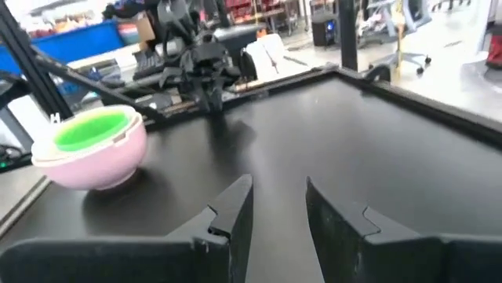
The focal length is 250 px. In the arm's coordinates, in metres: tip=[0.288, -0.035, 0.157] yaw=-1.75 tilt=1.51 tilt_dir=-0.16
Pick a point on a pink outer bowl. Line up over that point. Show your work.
Pink outer bowl: pixel (95, 170)
Spot straight below the gripper: below the picture
Gap right in the picture ~ -0.299 m
Gap up in the picture ~ 0.270 m
Picture right, in the arm's axes = (cos(yaw), sin(yaw)) = (cos(-1.75), sin(-1.75)) = (-0.178, -0.984)
Picture up, in the arm's axes = (-sin(yaw), cos(yaw)) = (0.984, -0.178)
Move = gap right * picture right + gap up * picture up = -0.299 * (-0.178, -0.984) + 0.270 * (0.984, -0.178) = (0.319, 0.246) m
New position = tip + move = (0.288, -0.035) + (0.319, 0.246) = (0.607, 0.211) m
Distance to move = sqrt(0.319**2 + 0.246**2) = 0.403 m
Lined up before moving (within 0.02 m)? 0.403 >= 0.02, so no
